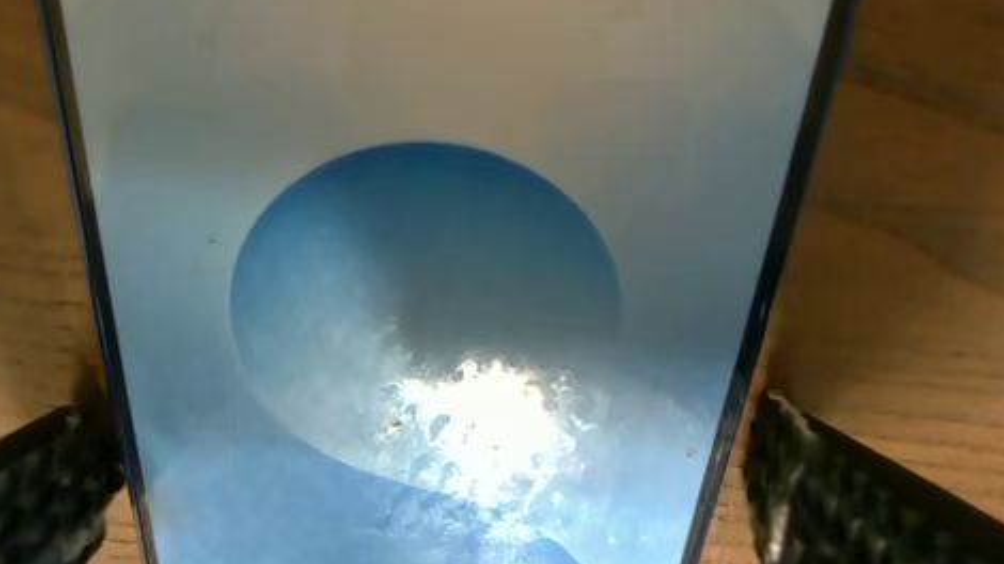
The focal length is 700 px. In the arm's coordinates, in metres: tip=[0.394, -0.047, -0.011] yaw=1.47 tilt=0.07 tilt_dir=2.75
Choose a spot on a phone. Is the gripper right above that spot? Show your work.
Phone: pixel (443, 52)
Going straight down, the gripper lands at: (425, 449)
Gap right in the image ≈ 0.001 m
Gap up in the image ≈ 0.055 m
Image right, in the arm's axes = (cos(yaw), sin(yaw)) = (cos(1.47), sin(1.47)) = (0.101, 0.995)
Image up, in the arm's axes = (-sin(yaw), cos(yaw)) = (-0.995, 0.101)
Move = gap right · image right + gap up · image up = 0.001 · (0.101, 0.995) + 0.055 · (-0.995, 0.101) = (-0.055, 0.007) m
New position = tip + move = (0.394, -0.047) + (-0.055, 0.007) = (0.339, -0.040) m
Length of the move = √((-0.055)² + 0.007²) = 0.055 m
Lined up (within 0.02 m)? 0.055 ≥ 0.02, so no
